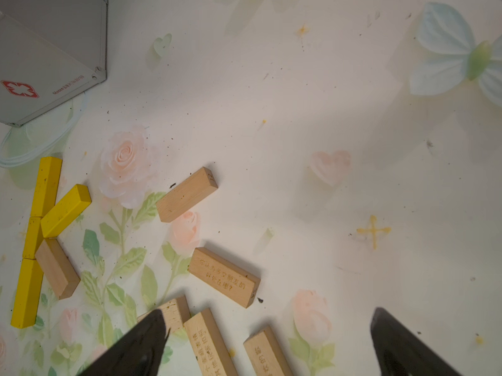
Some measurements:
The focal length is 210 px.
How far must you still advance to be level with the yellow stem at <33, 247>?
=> 0.19 m.
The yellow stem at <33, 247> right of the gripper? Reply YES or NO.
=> NO.
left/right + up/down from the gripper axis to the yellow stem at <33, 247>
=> 0.36 m to the left and 0.12 m down.
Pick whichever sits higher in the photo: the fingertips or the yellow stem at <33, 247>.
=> The yellow stem at <33, 247>.
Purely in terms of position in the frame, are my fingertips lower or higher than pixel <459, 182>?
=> Lower.
